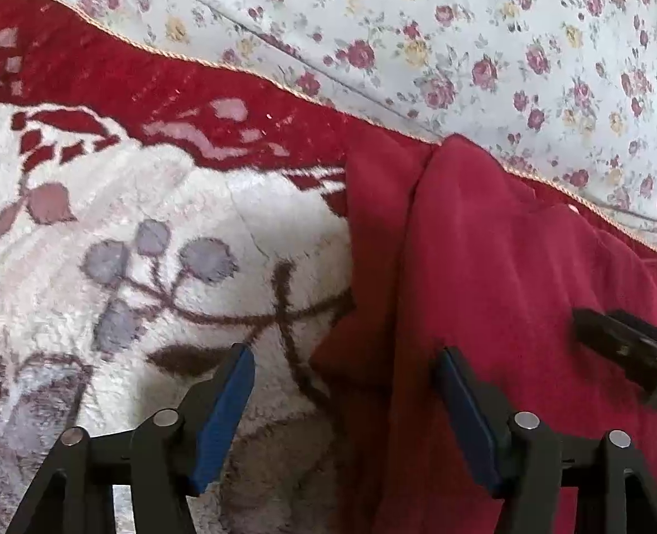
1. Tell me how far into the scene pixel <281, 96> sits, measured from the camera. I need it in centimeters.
About 25.8 centimetres.
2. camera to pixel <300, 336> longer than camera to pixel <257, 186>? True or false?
False.
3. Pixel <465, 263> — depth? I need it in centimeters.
About 14.8 centimetres.
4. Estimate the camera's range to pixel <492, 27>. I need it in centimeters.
About 22.1 centimetres.
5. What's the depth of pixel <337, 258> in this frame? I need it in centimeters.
About 16.9 centimetres.
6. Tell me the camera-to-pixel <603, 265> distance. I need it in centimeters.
About 18.4 centimetres.
